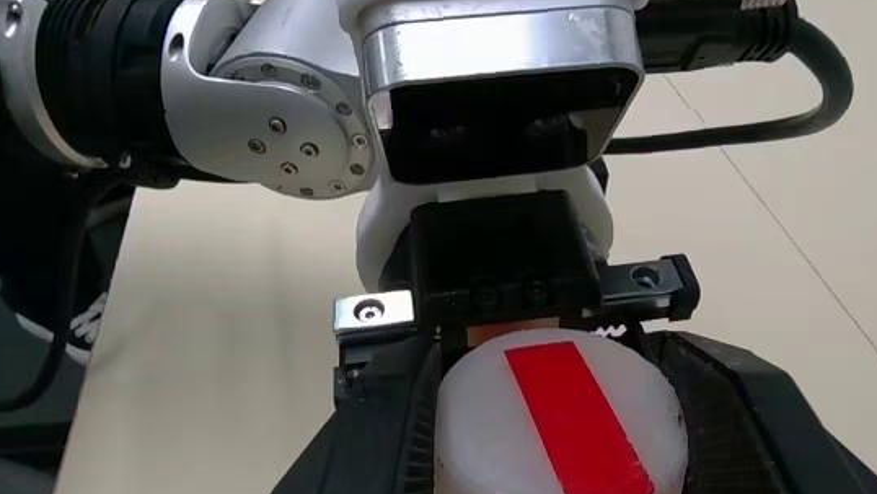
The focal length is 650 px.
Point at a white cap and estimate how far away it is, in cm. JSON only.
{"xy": [563, 439], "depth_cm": 8.4}
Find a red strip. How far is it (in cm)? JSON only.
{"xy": [605, 483], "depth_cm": 7.9}
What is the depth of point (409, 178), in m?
0.12
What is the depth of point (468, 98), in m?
0.10
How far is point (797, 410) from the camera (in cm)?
7.2
